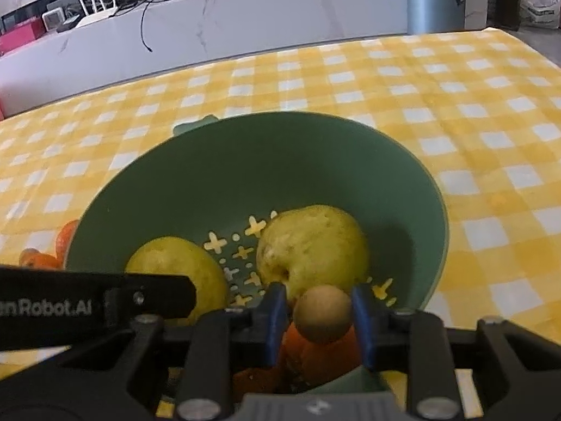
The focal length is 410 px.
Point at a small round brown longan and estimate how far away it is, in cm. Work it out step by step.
Pixel: (324, 314)
Opposite edges: (320, 285), (323, 343)
Span in pixels = √((323 − 320)² + (343 − 285)²) = 58 px
Real span ≈ 2.0 cm
Depth = focal length × real span / span in pixels = 410 × 2.0 / 58 = 14.1 cm
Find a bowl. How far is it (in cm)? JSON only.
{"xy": [271, 161], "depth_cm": 28.4}
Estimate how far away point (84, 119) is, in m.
0.493
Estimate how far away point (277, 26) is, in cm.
165.0
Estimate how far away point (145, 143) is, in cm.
42.1
